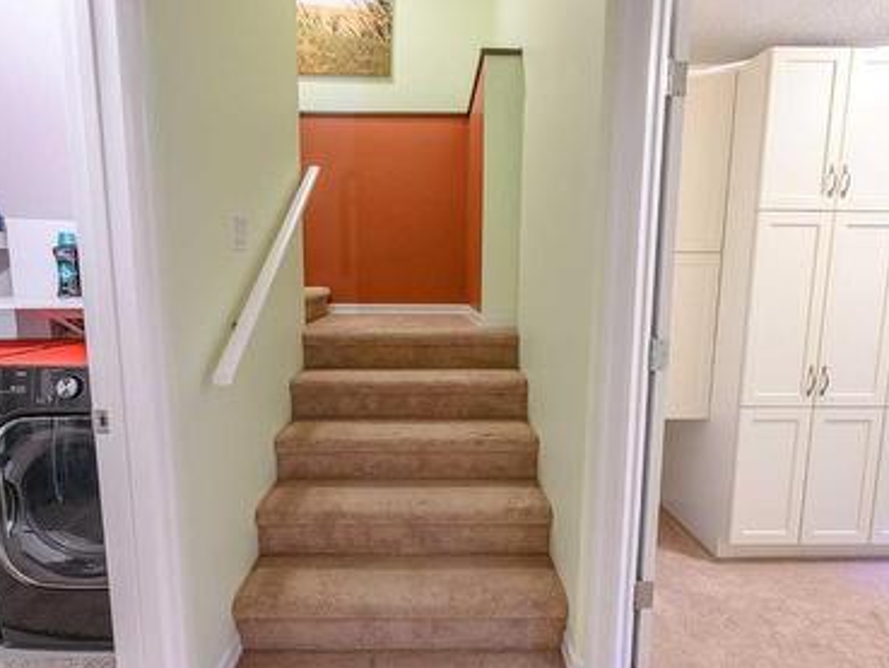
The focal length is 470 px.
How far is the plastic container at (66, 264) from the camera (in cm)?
183.9
